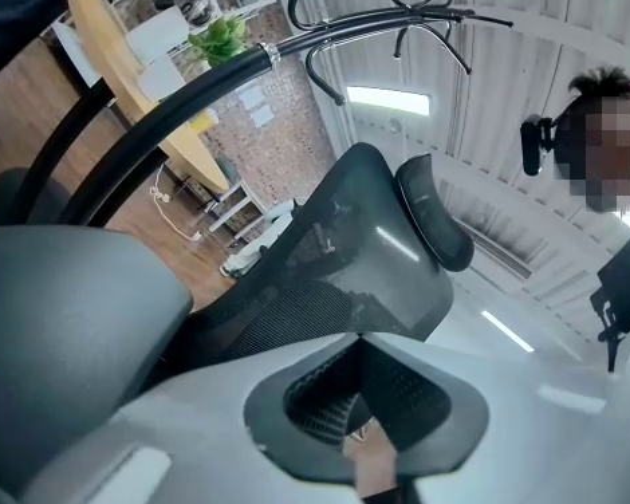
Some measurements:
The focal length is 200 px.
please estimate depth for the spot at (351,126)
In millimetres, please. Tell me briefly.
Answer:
The range from the camera to the spot at (351,126) is 2642 millimetres.
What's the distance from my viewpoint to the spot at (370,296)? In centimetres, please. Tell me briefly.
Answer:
The spot at (370,296) lies at roughly 37.5 centimetres from the camera.
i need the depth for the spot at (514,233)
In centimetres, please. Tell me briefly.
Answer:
From the lens, the spot at (514,233) is about 177.0 centimetres away.
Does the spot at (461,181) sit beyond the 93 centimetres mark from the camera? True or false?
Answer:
true
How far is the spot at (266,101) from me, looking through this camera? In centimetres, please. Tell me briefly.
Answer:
The distance from the camera to the spot at (266,101) is 229.8 centimetres.
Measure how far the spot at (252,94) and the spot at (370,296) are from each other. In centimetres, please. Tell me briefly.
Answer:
Straight-line distance, the spot at (252,94) to the spot at (370,296): 292.1 centimetres.
